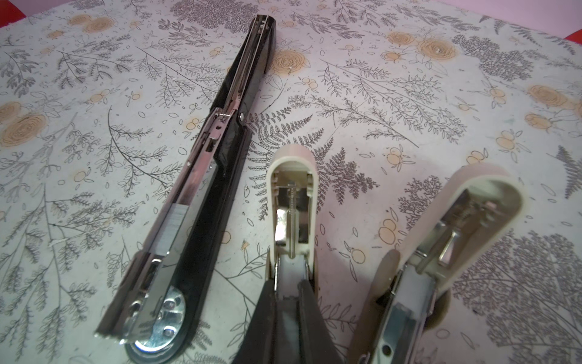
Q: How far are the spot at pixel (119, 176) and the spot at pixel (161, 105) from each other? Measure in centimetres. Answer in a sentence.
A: The Euclidean distance from the spot at pixel (119, 176) to the spot at pixel (161, 105) measures 7.7 cm.
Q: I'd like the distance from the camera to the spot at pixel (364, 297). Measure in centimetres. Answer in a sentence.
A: The range from the camera to the spot at pixel (364, 297) is 11.9 cm.
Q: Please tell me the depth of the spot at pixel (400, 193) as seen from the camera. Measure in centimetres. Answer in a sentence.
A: From the viewpoint of this photo, the spot at pixel (400, 193) is 14.9 cm away.
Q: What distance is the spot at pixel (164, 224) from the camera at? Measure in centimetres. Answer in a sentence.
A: From the lens, the spot at pixel (164, 224) is about 11.1 cm away.
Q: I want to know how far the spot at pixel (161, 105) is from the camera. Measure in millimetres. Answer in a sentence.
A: Along the camera's viewing axis, the spot at pixel (161, 105) is 203 mm out.
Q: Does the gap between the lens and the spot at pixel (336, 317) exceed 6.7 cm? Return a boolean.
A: true
